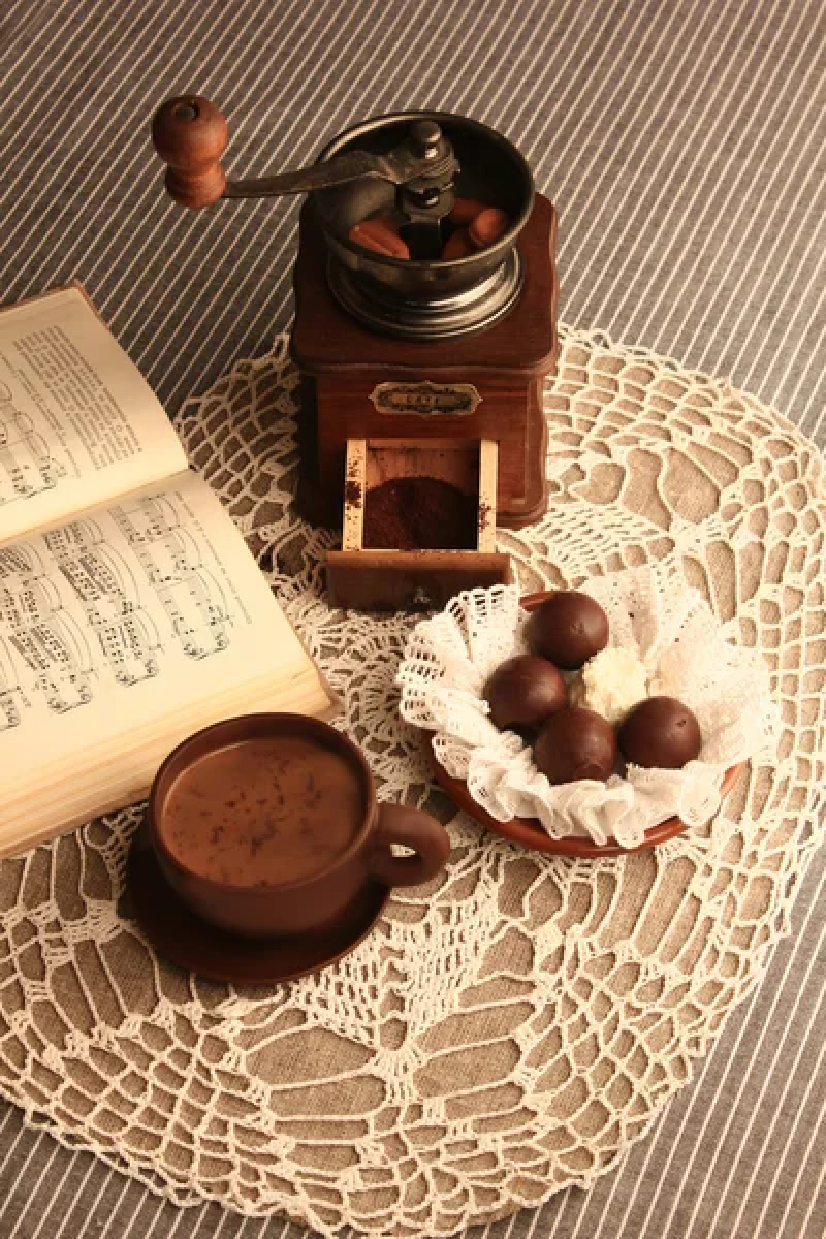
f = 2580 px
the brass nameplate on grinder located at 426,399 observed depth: 1133 millimetres
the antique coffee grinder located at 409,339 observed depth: 1108 millimetres
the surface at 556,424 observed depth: 1214 millimetres
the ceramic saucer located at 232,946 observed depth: 1039 millimetres
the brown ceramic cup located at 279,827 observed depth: 1000 millimetres
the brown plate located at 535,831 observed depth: 1044 millimetres
